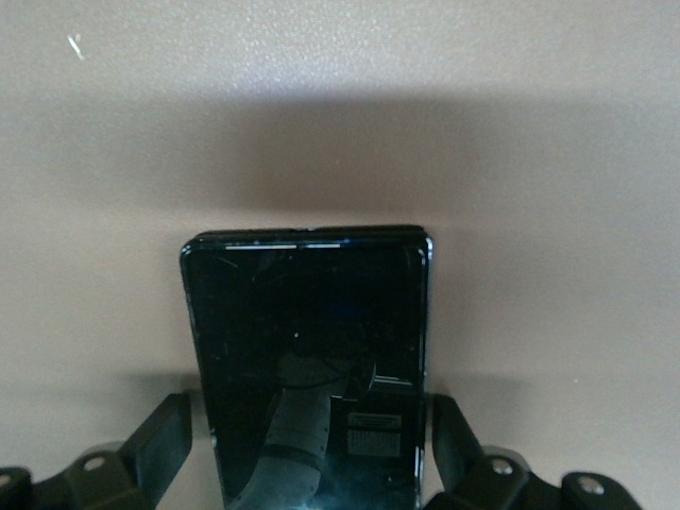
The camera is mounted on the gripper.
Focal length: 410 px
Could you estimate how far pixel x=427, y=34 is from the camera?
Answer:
0.102 m
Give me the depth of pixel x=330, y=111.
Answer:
0.109 m
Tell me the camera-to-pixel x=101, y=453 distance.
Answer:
0.112 m
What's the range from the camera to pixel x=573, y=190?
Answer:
0.114 m
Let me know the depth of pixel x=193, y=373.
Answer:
0.140 m
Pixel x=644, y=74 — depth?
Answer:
0.104 m
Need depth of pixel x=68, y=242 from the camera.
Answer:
0.124 m
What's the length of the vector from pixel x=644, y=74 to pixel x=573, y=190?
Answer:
0.032 m
